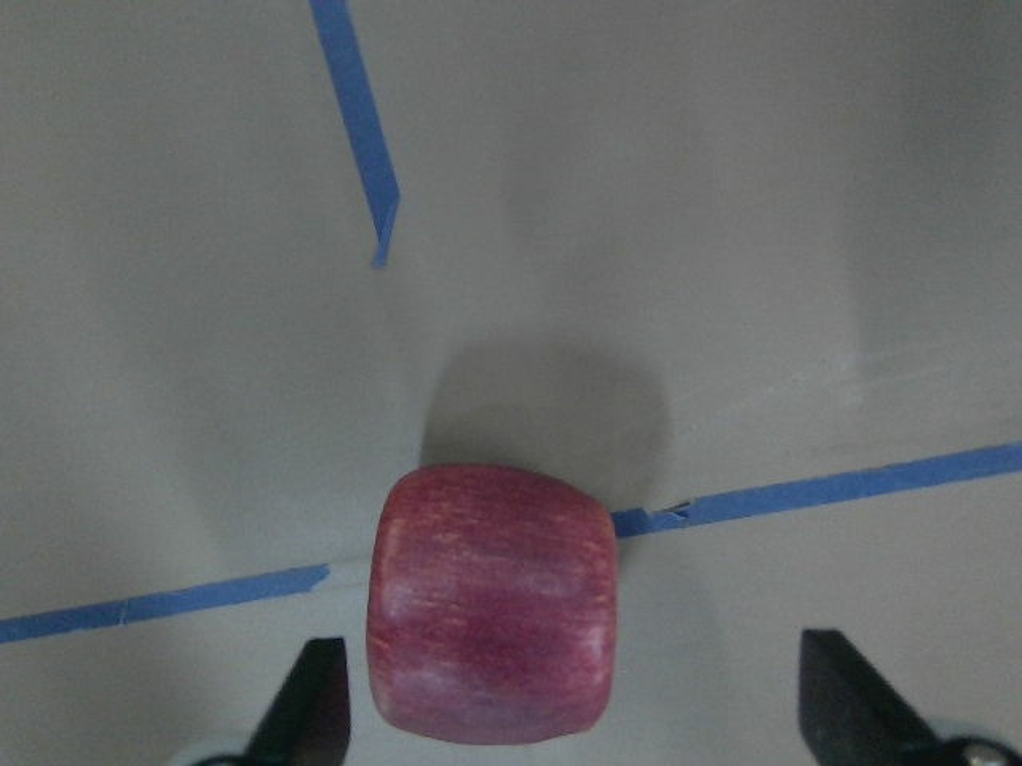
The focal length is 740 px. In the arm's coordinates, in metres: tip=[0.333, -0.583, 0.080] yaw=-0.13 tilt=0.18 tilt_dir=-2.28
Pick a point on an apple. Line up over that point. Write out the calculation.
Apple: at (491, 629)
Where the gripper would land: (572, 582)
Gap right in the image ≈ -0.021 m
Gap up in the image ≈ -0.012 m
Image right, in the arm's axes = (cos(yaw), sin(yaw)) = (cos(-0.13), sin(-0.13)) = (0.992, -0.130)
Image up, in the arm's axes = (-sin(yaw), cos(yaw)) = (0.130, 0.992)
Move = gap right × image right + gap up × image up = -0.021 × (0.992, -0.130) + (-0.012) × (0.130, 0.992) = (-0.022, -0.009) m
New position = tip + move = (0.333, -0.583) + (-0.022, -0.009) = (0.311, -0.592) m
Distance to move = √((-0.022)² + (-0.009)²) = 0.024 m
Already lined up (within 0.02 m)? 0.024 ≥ 0.02, so no
